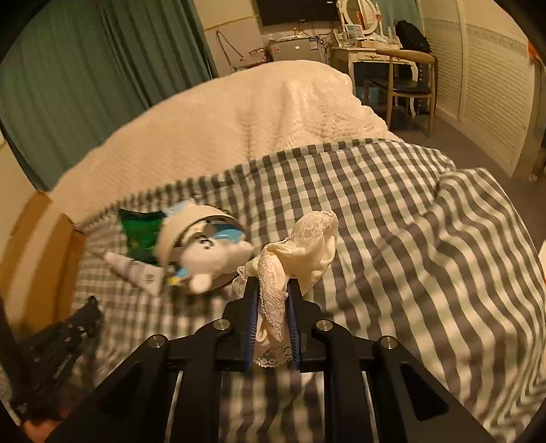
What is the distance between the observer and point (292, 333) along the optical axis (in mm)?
76

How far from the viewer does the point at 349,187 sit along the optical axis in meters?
0.198

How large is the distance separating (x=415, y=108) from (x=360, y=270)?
2.251 m

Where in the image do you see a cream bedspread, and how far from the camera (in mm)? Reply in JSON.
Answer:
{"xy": [238, 129], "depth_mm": 320}

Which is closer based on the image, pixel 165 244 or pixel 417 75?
pixel 165 244

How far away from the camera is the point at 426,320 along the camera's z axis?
0.285 ft

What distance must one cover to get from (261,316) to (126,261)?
7.95 inches

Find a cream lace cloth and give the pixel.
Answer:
(300, 246)

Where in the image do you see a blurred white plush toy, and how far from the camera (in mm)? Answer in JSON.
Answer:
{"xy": [214, 260], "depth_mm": 156}

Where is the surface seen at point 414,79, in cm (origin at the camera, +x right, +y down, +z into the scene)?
(128.6, -131.4, 128.8)

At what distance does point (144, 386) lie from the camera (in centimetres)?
3.8

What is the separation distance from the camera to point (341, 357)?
5.5cm

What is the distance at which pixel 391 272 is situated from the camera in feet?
0.423

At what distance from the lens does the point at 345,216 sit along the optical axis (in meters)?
0.187

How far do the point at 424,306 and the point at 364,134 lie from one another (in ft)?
0.732

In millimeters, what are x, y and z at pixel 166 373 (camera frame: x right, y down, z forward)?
(-35, 49, 49)

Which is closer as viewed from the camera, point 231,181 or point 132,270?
point 132,270

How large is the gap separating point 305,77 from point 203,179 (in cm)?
32.0

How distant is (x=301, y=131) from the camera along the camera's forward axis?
0.281 meters

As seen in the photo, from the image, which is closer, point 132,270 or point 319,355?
point 319,355
